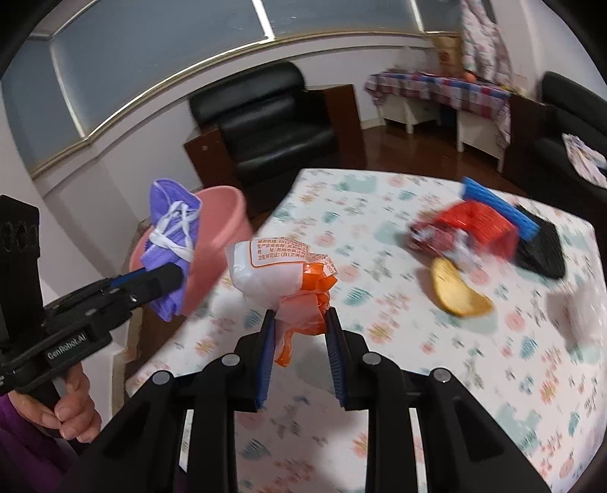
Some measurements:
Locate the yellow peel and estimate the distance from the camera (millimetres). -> (x=457, y=290), 174 mm
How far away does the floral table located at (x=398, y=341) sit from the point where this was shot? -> ~173 mm.
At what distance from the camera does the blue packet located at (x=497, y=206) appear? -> ~151 mm.
